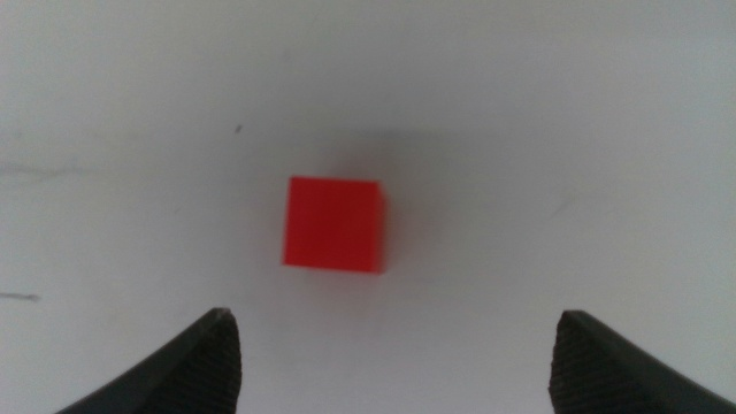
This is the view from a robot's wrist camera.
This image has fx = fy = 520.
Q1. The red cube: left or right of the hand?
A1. Left

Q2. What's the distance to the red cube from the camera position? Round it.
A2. 10 inches

